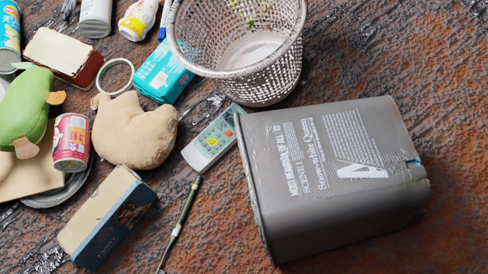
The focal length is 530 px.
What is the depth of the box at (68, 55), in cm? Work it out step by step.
Edge pixels: (29, 41), (97, 73)
Real size ≈ 15.9 cm
Size in pixels = √((97 - 29)² + (73 - 41)²) = 75 px
Distance = focal length · real size / size in pixels = 530 · 15.9 / 75 = 112.4 cm
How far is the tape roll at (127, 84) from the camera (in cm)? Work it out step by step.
Edge pixels: (95, 77), (133, 77)
Real size ≈ 7.6 cm
Size in pixels = 133 - 95 = 38 px
Distance = focal length · real size / size in pixels = 530 · 7.6 / 38 = 106.0 cm
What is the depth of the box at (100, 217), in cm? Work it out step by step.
Edge pixels: (140, 178), (70, 259)
Real size ≈ 18.0 cm
Size in pixels = √((140 - 70)² + (259 - 178)²) = 107 px
Distance = focal length · real size / size in pixels = 530 · 18.0 / 107 = 89.2 cm
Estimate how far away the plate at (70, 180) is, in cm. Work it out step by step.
Edge pixels: (20, 201), (93, 151)
Real size ≈ 17.1 cm
Size in pixels = √((93 - 20)² + (201 - 151)²) = 88 px
Distance = focal length · real size / size in pixels = 530 · 17.1 / 88 = 103.0 cm
